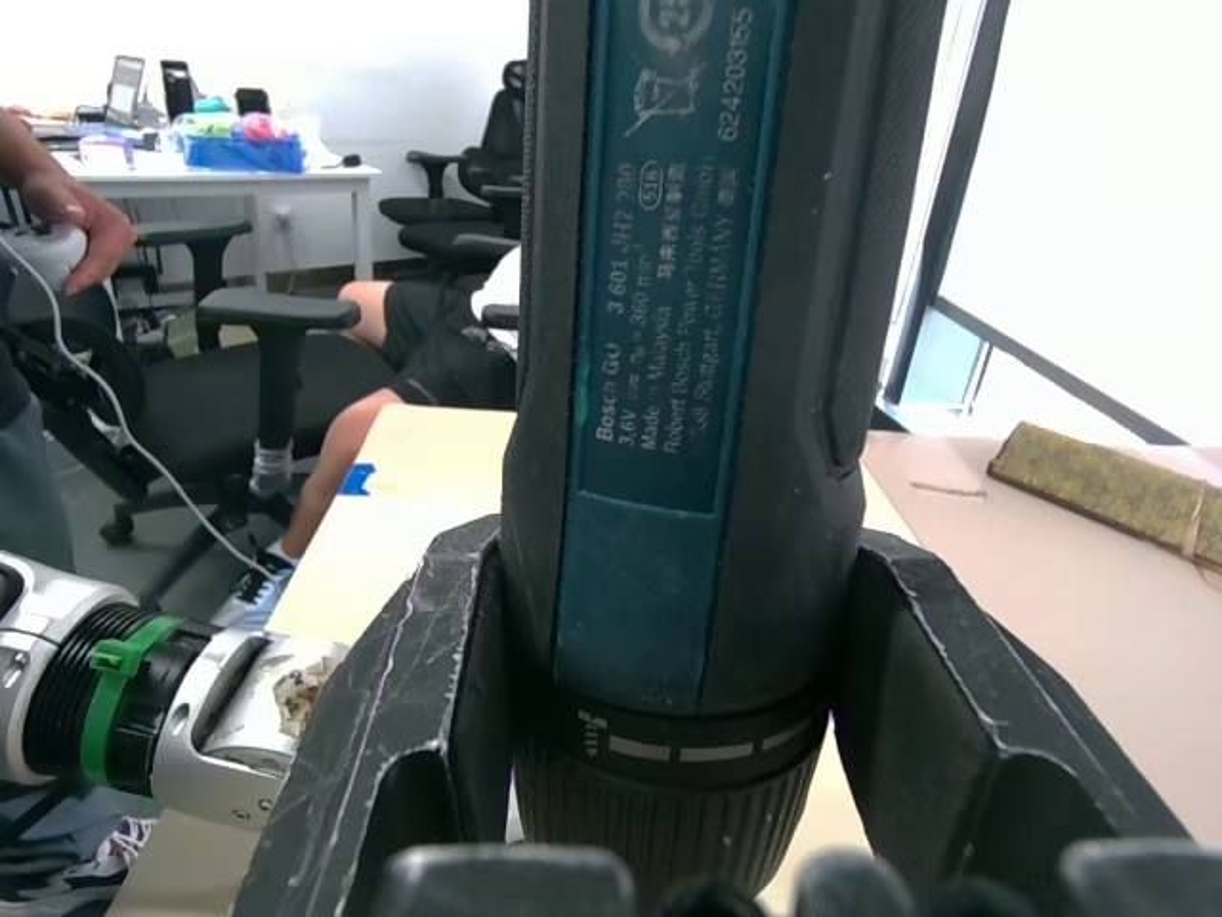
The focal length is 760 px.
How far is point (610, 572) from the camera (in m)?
0.068
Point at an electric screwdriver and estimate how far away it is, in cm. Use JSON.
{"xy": [722, 148], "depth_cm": 5.7}
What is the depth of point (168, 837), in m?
0.283
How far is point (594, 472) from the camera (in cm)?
6.6
